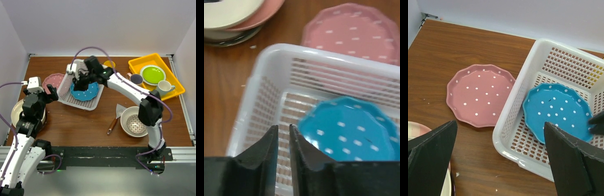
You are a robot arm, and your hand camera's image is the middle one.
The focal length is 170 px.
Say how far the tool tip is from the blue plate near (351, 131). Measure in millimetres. Right now, the blue plate near (351, 131) is 207 mm from the gripper tips.
